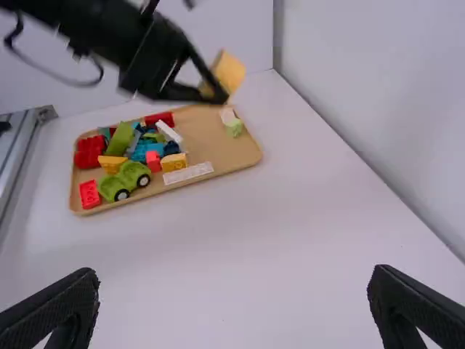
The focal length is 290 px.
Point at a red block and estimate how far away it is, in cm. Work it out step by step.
Location: (89, 194)
Opposite edges: (80, 197), (98, 192)
Apparent size = sqrt((98 - 80)**2 + (197 - 192)**2) = 19 px
Actual size ~ 3.5 cm
Distance from the camera = focal length * actual size / apparent size = 290 * 3.5 / 19 = 53.4 cm
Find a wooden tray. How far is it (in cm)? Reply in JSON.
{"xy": [218, 156], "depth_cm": 58.9}
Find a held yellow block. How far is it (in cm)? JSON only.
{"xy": [230, 70], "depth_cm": 29.3}
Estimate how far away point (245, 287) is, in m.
0.393
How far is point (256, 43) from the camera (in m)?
0.792
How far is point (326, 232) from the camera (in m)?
0.446
